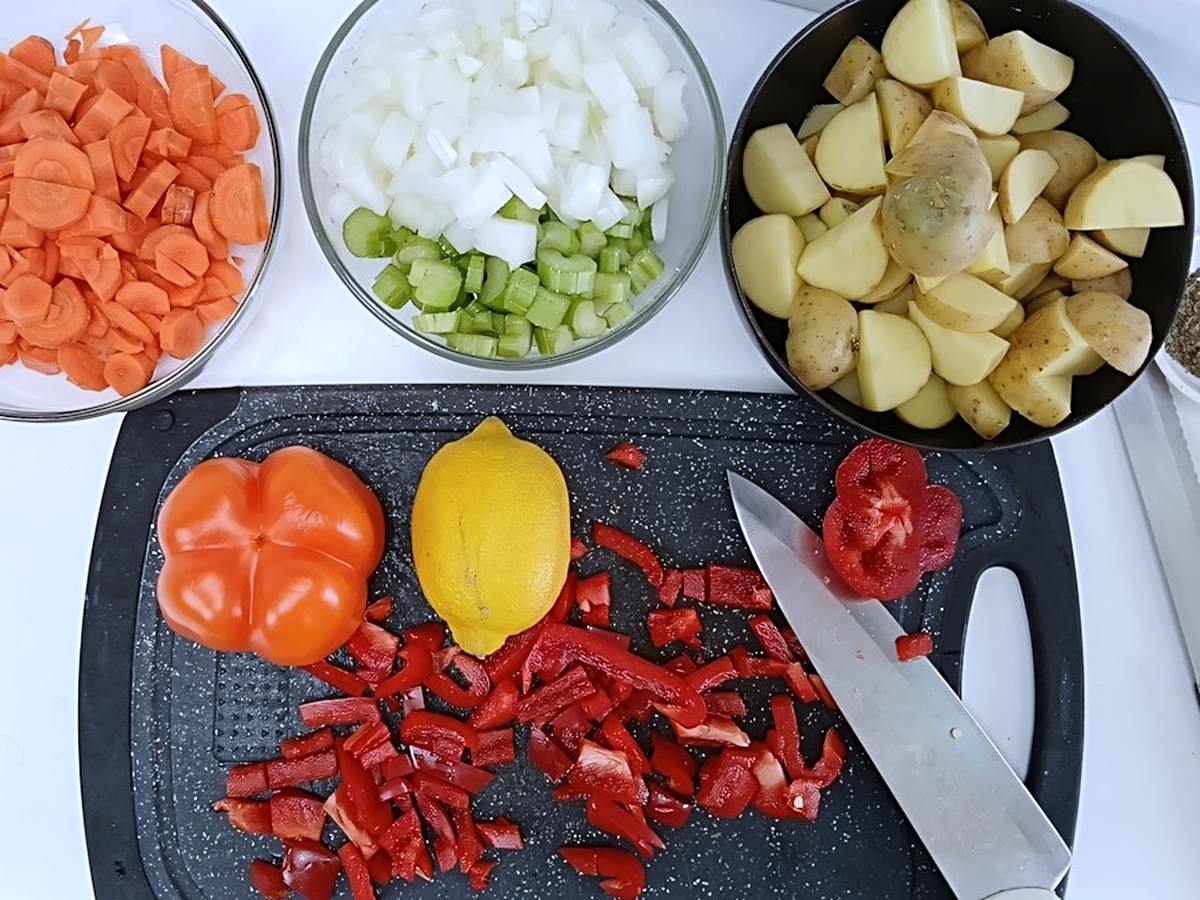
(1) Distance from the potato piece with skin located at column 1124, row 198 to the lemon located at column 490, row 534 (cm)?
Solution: The distance is about 24.9 centimetres.
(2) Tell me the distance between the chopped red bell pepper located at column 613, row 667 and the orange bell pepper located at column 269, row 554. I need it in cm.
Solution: roughly 13.5 centimetres
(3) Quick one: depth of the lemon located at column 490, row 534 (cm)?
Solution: Roughly 51.2 centimetres from the viewpoint.
